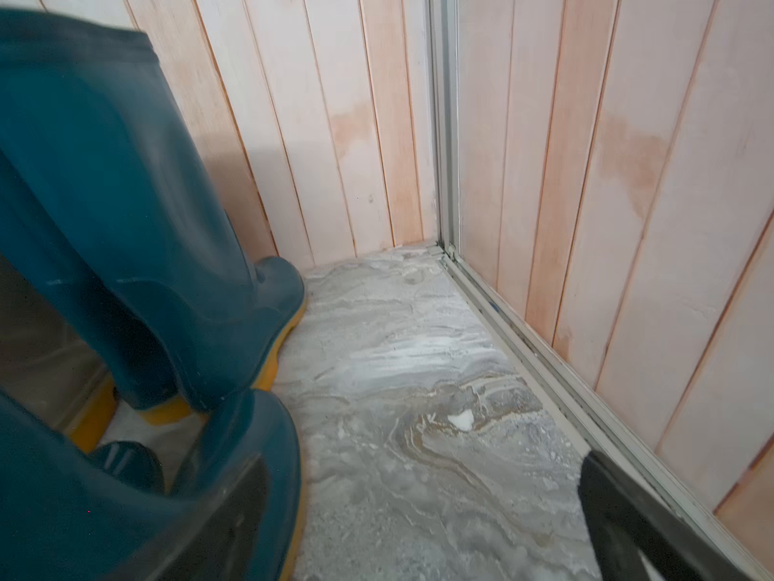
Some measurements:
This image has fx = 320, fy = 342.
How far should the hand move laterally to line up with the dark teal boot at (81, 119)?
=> 180 mm left.
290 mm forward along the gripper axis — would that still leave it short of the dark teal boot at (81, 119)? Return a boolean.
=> False
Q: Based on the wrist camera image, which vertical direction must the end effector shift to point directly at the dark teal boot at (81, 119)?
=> Up.
